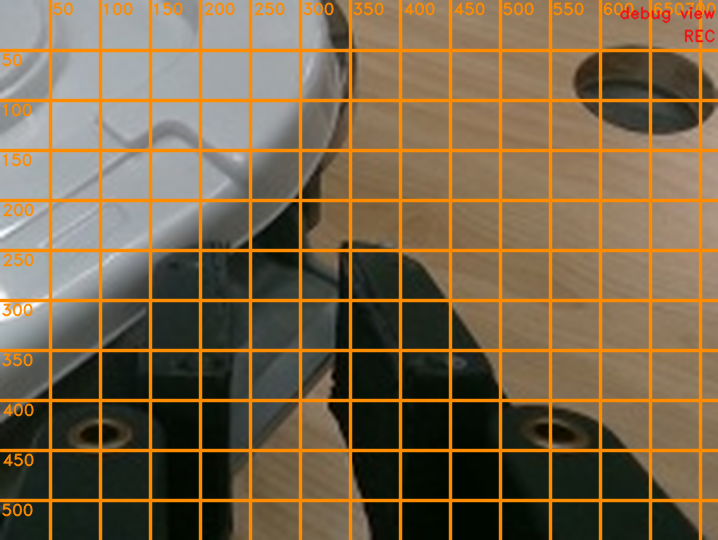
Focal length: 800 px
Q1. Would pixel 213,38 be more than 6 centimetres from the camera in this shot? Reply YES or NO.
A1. YES

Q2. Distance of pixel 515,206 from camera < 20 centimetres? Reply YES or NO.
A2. NO

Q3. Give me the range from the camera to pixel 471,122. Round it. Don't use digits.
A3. thirty-one centimetres

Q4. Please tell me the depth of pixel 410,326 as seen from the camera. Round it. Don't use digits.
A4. eight centimetres

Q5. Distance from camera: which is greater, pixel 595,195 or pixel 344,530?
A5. pixel 595,195

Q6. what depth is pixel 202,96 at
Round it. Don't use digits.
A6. eleven centimetres

